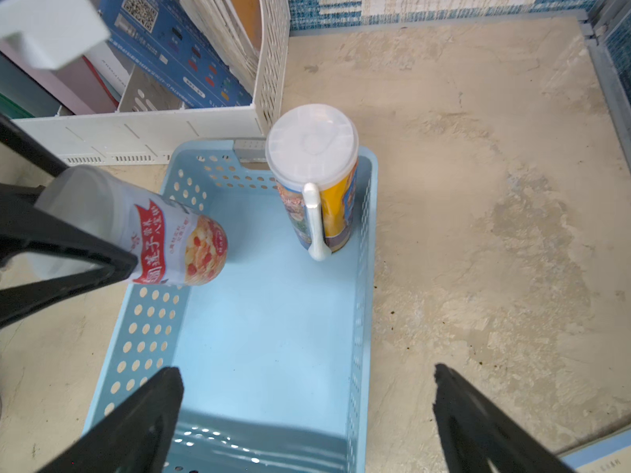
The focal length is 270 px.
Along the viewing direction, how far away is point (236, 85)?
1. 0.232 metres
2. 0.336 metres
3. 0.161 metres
2
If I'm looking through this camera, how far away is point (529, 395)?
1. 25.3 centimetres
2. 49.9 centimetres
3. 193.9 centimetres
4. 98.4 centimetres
1
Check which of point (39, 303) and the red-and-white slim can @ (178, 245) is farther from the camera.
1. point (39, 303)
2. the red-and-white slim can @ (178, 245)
2
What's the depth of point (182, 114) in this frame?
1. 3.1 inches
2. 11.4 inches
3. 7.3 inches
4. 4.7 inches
2
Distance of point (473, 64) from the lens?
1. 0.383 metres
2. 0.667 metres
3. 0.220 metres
1
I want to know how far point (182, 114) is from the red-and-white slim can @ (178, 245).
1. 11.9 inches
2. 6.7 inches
2
